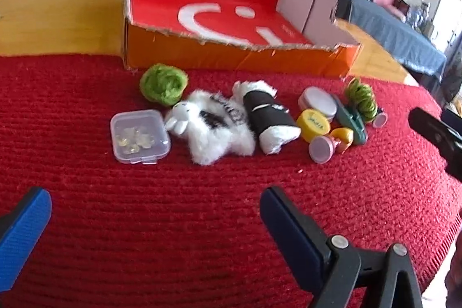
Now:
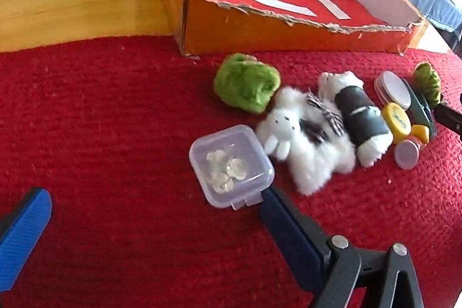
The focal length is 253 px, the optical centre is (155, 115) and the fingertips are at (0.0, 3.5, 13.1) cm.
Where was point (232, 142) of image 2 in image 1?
[143, 122]
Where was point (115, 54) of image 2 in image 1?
[77, 64]
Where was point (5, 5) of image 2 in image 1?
[4, 23]
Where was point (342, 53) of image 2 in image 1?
[271, 74]
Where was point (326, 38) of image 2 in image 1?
[243, 57]
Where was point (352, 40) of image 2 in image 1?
[269, 58]
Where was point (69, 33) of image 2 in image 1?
[49, 48]
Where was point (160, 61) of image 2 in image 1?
[107, 71]
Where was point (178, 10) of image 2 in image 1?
[122, 35]
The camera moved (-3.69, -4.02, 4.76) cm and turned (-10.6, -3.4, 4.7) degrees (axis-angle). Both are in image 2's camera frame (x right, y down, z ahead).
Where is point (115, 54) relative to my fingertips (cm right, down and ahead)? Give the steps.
Same point in image 1: (77, 64)
Lens distortion: small
With the camera's turn undone = (77, 64) rotated by (10.6, 3.4, -4.7) degrees = (83, 21)
Shift in y = 21 - 54 = -33 px
Pixels from centre = 21 - 115 = -94 px
Depth = (focal length * move down - pixels from centre * move ahead) / shift = (253 * (-4.02) - (-94) * 4.76) / (-33) = (-1017.06 - (-447.44)) / (-33) = -569.62 / (-33) = 17.3 cm
Right of the camera ≈ -2.8 cm
Down from the camera ≈ -4.4 cm
From the fingertips = (right, down, depth) - fingertips = (-2.8, -4.4, 17.3) - (0.0, 3.5, 13.1) = (-2.8, -7.9, 4.2) cm
If I closed now, would that point be between the fingertips? no
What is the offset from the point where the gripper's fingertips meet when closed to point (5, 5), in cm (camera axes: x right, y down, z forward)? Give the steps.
Same point in image 1: (4, 23)
Lens distortion: too large to triangulate
Depth by eye ≈ 23.6 cm
Right of the camera ≈ -17.3 cm
Down from the camera ≈ -12.9 cm
From the fingertips = (right, down, depth) - fingertips = (-17.3, -12.9, 23.6) - (0.0, 3.5, 13.1) = (-17.3, -16.4, 10.5) cm
If I closed now, would that point be between the fingertips? no
